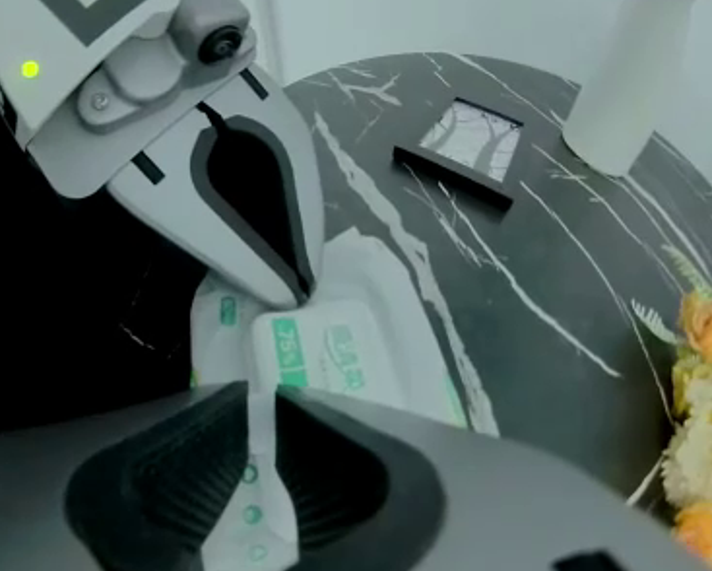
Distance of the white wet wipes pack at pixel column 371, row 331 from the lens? That's 14 cm.
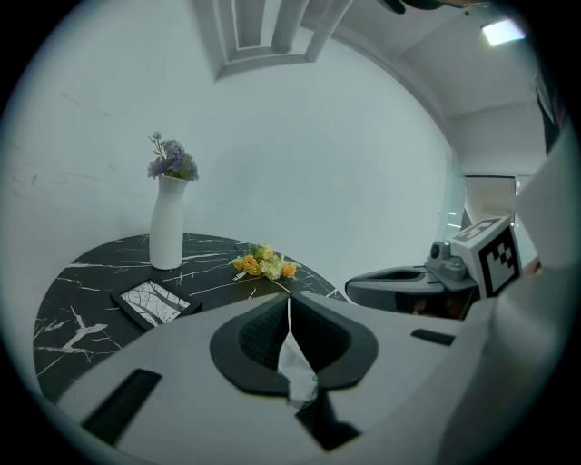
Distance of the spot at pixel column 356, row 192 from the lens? That's 80 cm.
